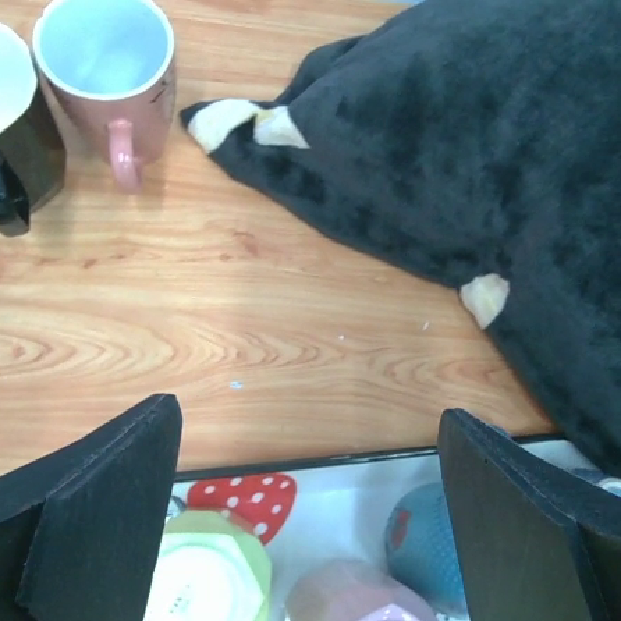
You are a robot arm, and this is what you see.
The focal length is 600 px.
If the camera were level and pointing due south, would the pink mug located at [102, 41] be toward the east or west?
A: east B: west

A

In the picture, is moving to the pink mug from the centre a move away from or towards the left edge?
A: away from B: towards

B

